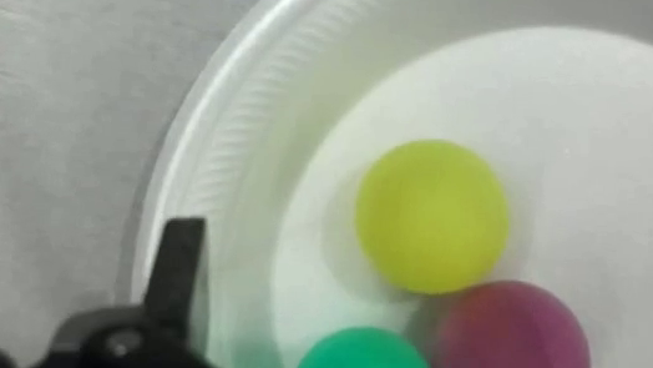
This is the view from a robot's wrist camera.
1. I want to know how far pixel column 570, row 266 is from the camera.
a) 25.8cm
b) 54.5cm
a) 25.8cm
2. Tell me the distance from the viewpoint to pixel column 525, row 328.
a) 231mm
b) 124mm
a) 231mm
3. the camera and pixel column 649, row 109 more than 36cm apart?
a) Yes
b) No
b) No
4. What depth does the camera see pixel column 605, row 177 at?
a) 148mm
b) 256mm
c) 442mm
b) 256mm
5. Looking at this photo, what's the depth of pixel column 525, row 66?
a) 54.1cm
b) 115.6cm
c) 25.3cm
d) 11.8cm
c) 25.3cm
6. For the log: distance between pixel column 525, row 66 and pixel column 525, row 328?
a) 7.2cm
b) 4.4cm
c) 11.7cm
a) 7.2cm
